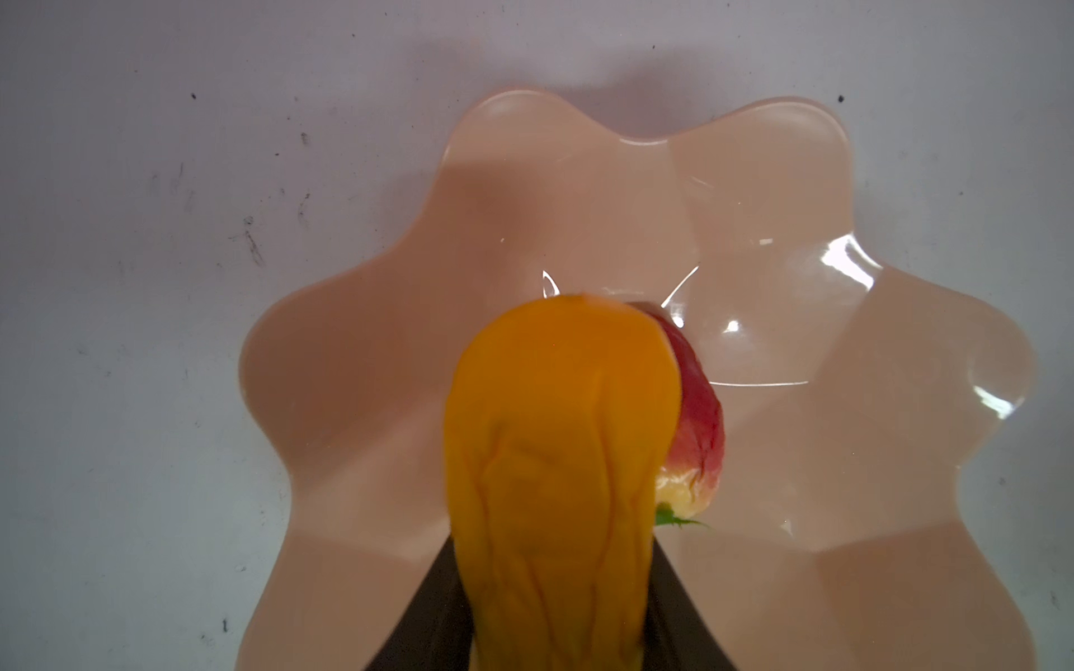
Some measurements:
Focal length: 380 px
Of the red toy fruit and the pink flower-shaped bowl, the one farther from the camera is the pink flower-shaped bowl.
